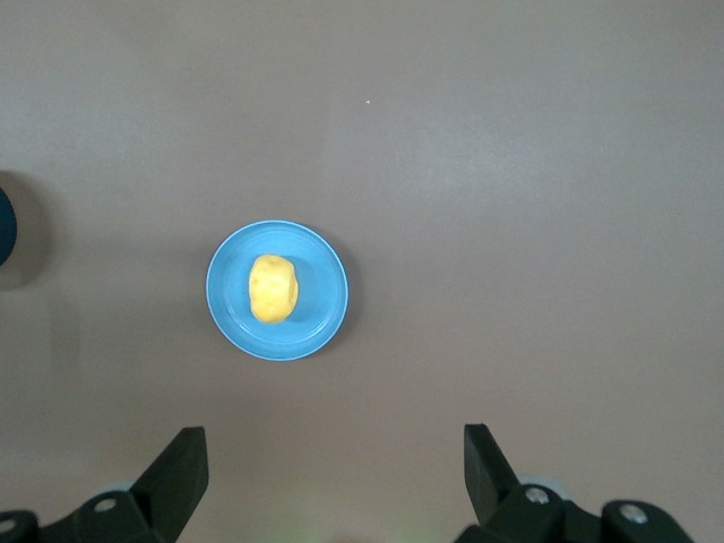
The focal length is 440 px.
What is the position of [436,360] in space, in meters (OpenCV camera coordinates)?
(0.102, 0.125, 0.630)

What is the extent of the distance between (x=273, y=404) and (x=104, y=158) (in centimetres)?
42.7

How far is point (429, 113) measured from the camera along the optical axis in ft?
1.88

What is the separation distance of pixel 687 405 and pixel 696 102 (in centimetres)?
41.4

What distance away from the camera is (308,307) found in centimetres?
61.8

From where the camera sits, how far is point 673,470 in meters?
0.64

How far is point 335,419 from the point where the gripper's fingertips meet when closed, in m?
0.52

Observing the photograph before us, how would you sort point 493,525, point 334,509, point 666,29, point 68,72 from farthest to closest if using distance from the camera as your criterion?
point 334,509 → point 68,72 → point 666,29 → point 493,525

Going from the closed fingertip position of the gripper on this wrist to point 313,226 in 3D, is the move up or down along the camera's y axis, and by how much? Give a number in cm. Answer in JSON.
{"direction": "up", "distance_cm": 12.4}

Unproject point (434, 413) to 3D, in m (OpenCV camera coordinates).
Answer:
(0.103, 0.207, 0.644)

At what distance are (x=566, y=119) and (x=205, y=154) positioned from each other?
0.48 m

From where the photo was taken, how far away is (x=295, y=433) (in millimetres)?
663

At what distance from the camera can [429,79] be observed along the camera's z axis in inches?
22.31

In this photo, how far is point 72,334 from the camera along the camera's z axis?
657 mm

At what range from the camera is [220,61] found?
578mm

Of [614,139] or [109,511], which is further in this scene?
[614,139]

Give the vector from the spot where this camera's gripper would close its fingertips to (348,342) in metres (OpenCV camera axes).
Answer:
(-0.012, 0.040, 0.469)

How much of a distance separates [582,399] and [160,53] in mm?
758

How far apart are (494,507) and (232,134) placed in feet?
1.91

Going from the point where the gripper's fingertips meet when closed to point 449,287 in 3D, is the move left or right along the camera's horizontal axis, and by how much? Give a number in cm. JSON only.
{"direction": "right", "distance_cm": 12.9}

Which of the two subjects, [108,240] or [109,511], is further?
[108,240]

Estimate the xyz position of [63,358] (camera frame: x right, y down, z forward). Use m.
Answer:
(-0.461, 0.130, 0.664)

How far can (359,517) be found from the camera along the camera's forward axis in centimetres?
68.1

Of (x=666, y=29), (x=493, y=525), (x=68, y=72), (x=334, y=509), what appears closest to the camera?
(x=493, y=525)

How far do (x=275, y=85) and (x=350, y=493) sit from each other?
60.7cm

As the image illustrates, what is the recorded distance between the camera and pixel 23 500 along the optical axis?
70.8 cm

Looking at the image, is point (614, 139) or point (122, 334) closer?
point (614, 139)
